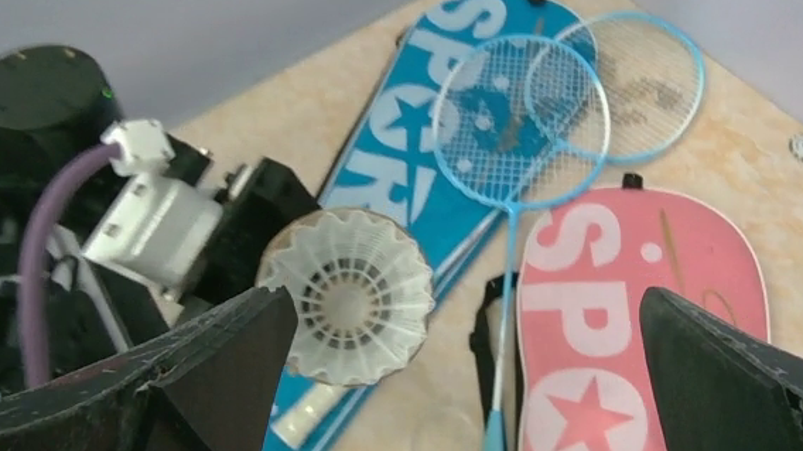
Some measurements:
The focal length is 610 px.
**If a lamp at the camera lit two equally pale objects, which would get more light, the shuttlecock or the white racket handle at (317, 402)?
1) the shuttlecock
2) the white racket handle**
1

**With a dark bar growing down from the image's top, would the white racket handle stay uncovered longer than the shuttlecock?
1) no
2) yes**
2

